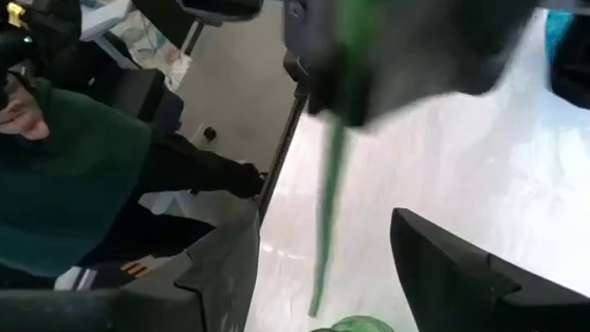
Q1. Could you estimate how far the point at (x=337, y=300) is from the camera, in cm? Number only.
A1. 36.2

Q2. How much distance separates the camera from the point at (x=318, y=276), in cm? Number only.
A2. 38.1

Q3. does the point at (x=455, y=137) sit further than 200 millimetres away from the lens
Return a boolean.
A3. True

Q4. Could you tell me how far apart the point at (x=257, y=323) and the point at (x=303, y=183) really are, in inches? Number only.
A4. 6.9

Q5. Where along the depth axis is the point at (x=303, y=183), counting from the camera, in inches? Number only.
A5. 17.4

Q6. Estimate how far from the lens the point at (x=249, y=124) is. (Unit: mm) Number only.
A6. 1825

